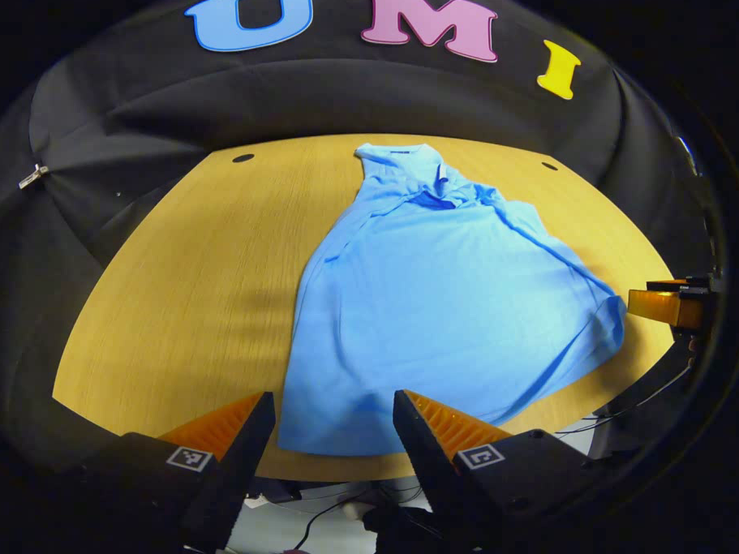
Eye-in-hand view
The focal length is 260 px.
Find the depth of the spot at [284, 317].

About 218 millimetres

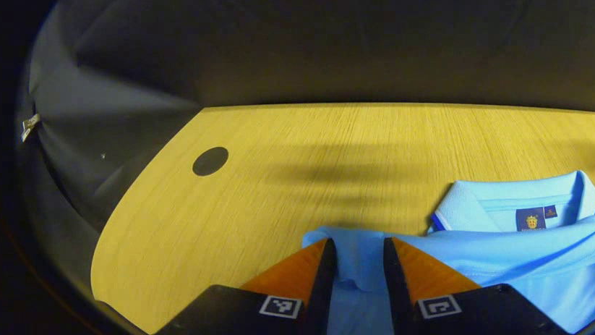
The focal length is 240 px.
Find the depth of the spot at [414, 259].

About 102 millimetres

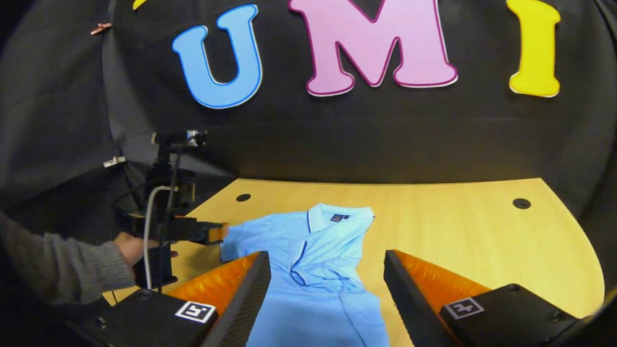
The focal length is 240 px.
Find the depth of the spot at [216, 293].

About 97 millimetres

